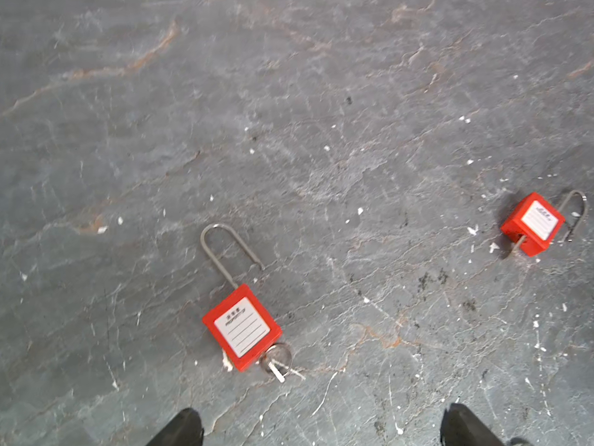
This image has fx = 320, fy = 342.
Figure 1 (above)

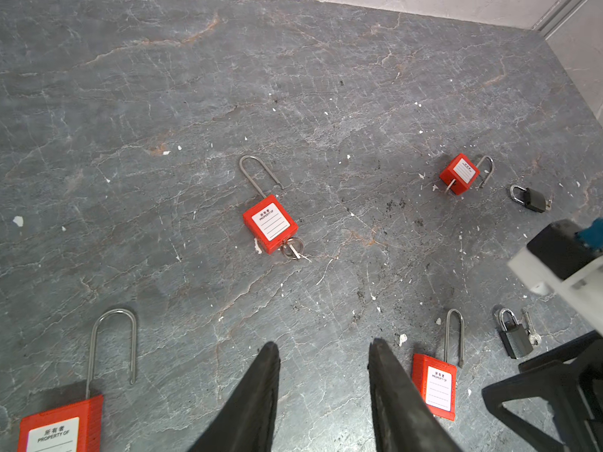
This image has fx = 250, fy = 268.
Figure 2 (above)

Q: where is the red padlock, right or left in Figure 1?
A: right
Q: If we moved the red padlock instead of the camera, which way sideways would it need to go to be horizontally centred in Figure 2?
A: right
